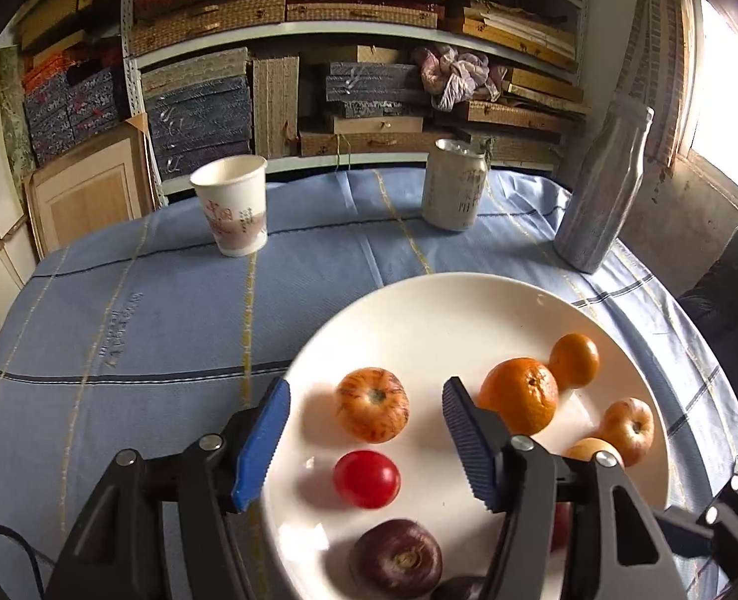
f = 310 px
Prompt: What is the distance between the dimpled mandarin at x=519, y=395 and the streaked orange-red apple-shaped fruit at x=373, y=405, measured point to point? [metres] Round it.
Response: 0.08

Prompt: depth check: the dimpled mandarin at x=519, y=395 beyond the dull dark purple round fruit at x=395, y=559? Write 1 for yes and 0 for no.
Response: 1

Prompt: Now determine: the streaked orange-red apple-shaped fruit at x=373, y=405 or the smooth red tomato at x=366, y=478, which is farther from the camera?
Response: streaked orange-red apple-shaped fruit

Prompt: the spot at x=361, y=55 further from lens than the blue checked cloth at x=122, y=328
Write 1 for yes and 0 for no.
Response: 1

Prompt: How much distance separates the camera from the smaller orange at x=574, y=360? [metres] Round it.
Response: 0.16

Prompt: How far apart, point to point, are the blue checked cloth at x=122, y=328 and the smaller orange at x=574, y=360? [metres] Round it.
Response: 0.36

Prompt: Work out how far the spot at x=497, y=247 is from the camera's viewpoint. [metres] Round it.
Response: 0.31

